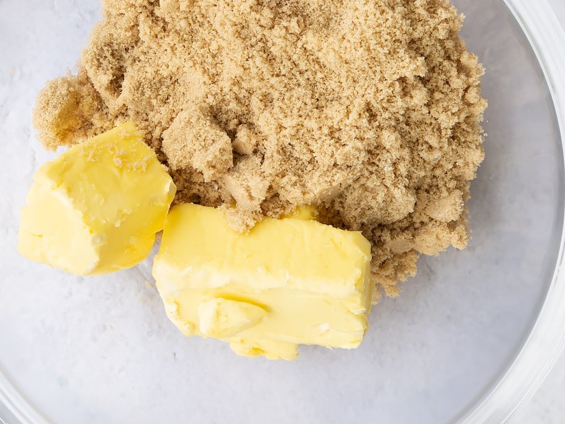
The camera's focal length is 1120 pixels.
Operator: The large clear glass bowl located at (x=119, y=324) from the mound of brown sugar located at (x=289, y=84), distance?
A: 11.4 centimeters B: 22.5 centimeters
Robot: A
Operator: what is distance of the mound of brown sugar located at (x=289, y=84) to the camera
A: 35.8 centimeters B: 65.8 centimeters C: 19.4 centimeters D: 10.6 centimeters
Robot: A
